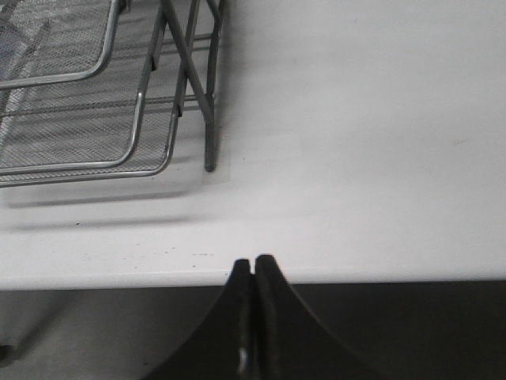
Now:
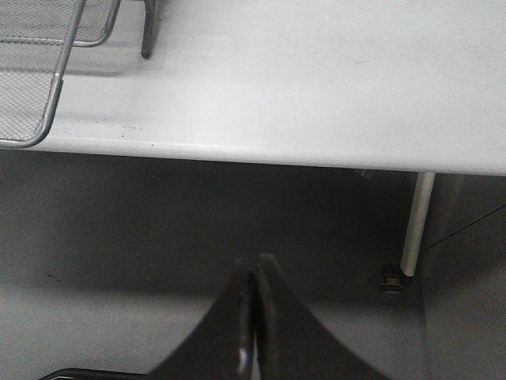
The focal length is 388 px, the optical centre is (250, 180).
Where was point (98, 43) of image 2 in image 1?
[159, 170]
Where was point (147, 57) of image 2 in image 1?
[211, 170]
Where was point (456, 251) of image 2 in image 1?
out of view
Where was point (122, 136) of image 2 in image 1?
[193, 266]
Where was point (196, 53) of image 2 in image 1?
[262, 158]
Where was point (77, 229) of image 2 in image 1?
[163, 314]
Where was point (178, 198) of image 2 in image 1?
hidden
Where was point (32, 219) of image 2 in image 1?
[120, 306]
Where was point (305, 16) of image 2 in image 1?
[380, 95]
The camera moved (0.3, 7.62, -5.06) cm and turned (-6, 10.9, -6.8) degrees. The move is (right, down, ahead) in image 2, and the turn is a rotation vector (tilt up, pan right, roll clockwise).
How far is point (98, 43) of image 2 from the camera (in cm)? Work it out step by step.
Match in image 1: (159, 170)
Lens distortion: small
Corrected for the turn = (159, 170) rotated by (6, -10.9, 6.8) degrees = (80, 111)
Shift in y = 111 - 43 = 68 px
Pixels from centre = 111 - 180 = -69 px
Depth = (focal length * move down - pixels from centre * move ahead) / shift = (388 * 7.62 - (-69) * (-5.06)) / 68 = (2956.56 - 349.14) / 68 = 2607.42 / 68 = 38.3 cm
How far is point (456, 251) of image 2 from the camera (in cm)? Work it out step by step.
Match in image 1: out of view, so can't triangulate
Depth: about 77.7 cm
